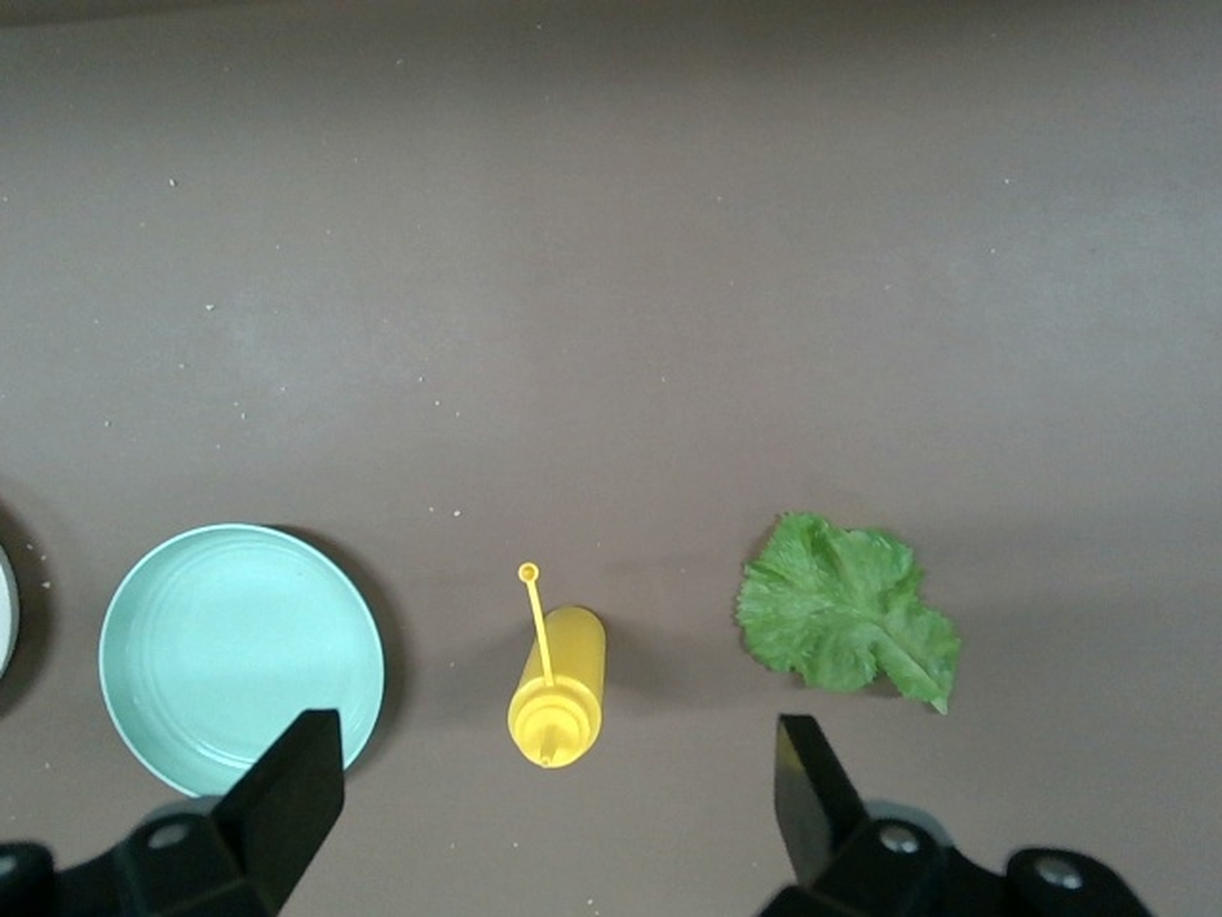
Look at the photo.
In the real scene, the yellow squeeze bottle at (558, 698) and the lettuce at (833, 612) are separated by 22 cm, point to point.
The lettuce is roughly 15 cm across.
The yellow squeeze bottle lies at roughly 37 cm from the camera.
